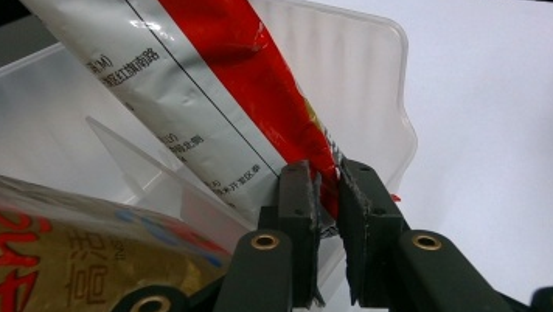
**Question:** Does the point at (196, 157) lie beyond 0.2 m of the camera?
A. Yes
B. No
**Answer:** B

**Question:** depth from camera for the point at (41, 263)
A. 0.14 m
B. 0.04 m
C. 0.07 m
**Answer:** C

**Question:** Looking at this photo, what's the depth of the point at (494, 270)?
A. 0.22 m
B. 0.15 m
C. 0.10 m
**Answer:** B

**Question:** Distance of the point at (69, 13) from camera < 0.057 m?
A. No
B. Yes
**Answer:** A

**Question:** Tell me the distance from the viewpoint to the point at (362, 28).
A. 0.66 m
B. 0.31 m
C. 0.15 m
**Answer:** C

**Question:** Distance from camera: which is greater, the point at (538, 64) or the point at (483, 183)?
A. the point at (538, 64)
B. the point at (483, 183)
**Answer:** A

